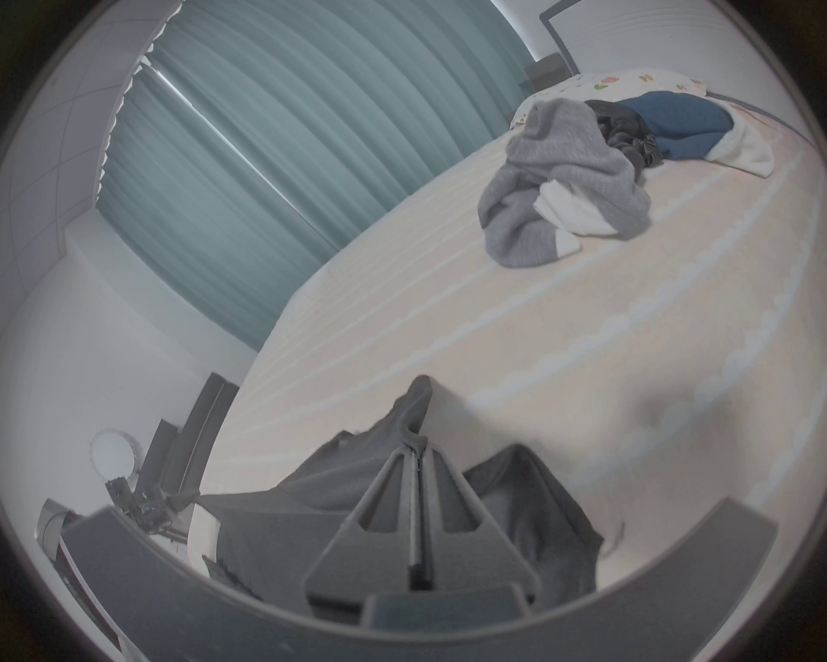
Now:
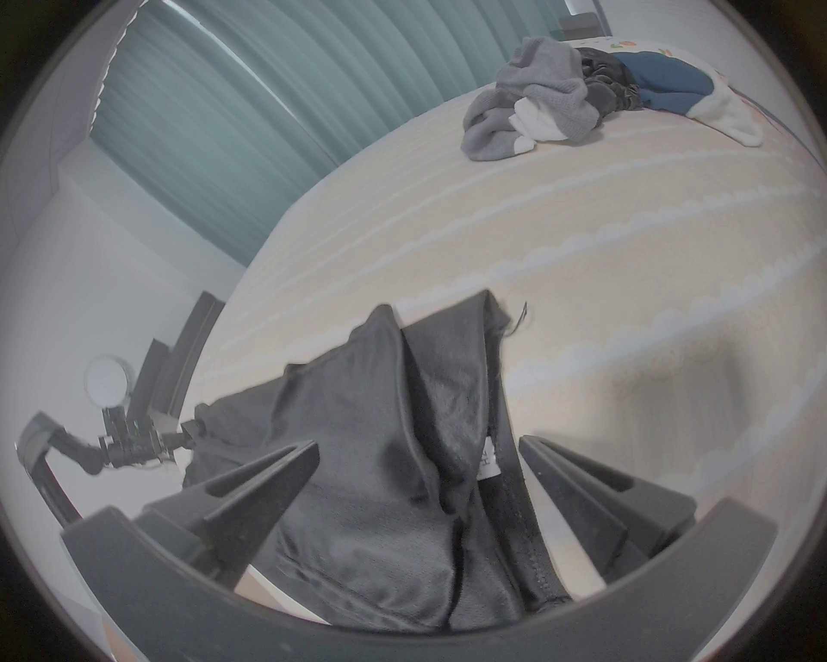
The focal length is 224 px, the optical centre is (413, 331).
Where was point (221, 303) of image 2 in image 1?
[233, 386]
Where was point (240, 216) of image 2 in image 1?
[246, 300]
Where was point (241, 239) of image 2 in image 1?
[248, 322]
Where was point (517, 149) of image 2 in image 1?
[561, 251]
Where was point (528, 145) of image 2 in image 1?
[573, 245]
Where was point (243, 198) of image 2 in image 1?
[248, 282]
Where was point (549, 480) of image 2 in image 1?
on the gripper
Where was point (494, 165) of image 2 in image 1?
[537, 276]
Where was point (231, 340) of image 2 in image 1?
[242, 457]
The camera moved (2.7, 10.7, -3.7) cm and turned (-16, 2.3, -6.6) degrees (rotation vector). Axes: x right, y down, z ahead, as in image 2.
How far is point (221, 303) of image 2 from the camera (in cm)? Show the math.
Match in image 1: (233, 386)
Lens distortion: too large to triangulate
Depth ≈ 186.1 cm
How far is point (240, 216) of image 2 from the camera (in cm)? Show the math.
Match in image 1: (246, 300)
Lens distortion: too large to triangulate
Depth ≈ 158.2 cm
